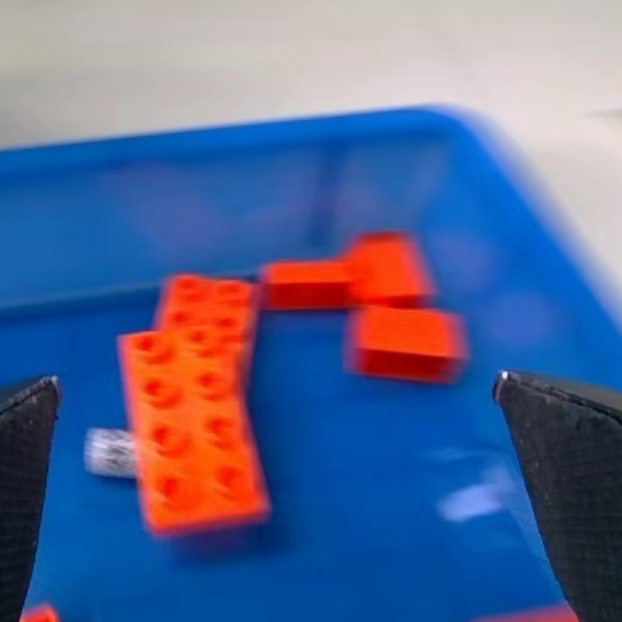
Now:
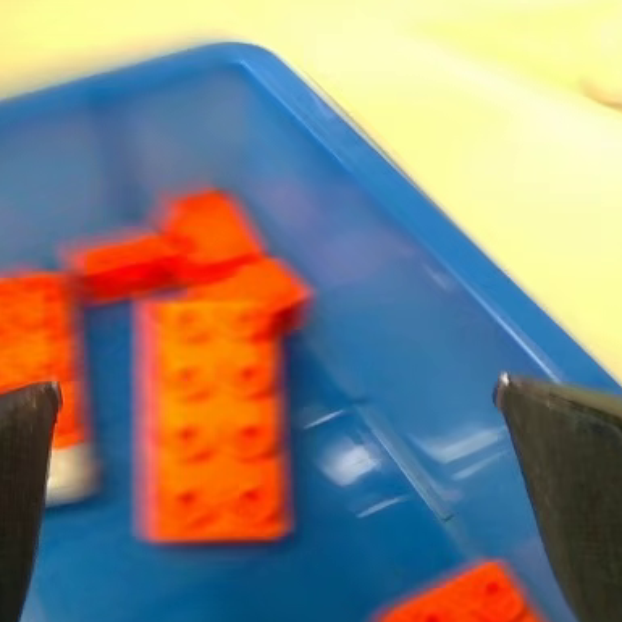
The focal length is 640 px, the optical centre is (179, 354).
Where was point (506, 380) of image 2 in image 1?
on the gripper
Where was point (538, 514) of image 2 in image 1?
on the gripper
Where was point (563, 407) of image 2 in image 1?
on the gripper
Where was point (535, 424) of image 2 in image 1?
on the gripper
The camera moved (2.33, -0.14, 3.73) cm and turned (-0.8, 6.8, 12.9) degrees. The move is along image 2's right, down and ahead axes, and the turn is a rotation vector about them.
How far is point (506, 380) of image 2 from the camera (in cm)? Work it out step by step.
Match in image 1: it moves with the camera, so can't triangulate
Estimated depth: about 10.0 cm
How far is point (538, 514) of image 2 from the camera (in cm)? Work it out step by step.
Match in image 1: it moves with the camera, so can't triangulate
Estimated depth: about 9.1 cm
